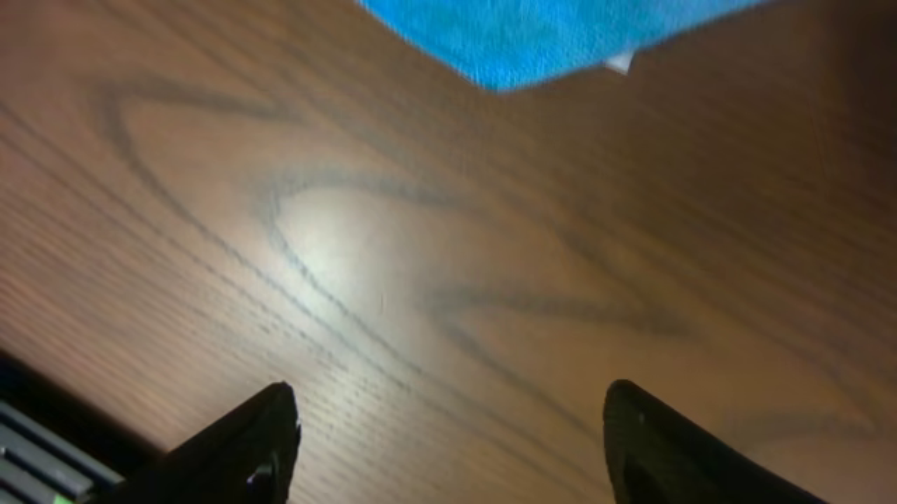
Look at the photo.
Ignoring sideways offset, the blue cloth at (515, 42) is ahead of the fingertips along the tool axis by 5.0 inches.
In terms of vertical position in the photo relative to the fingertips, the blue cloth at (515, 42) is further up.
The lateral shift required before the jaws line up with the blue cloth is 1.1 inches to the right.
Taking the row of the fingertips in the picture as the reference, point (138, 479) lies below it.
